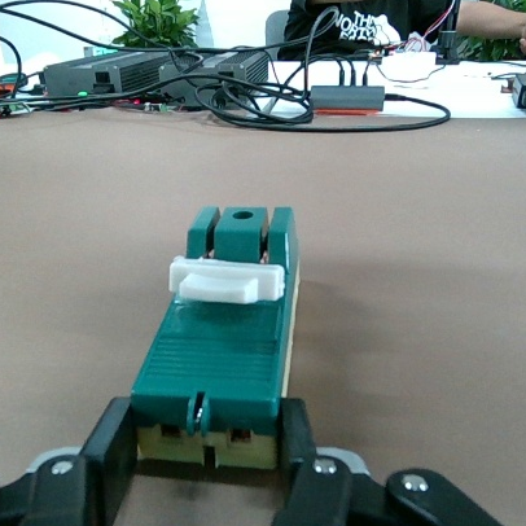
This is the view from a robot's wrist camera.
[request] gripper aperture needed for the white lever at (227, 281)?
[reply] 1.4 cm
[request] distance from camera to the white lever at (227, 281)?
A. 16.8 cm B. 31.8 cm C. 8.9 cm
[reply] A. 16.8 cm
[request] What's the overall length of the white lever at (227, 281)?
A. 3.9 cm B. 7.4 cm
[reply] A. 3.9 cm
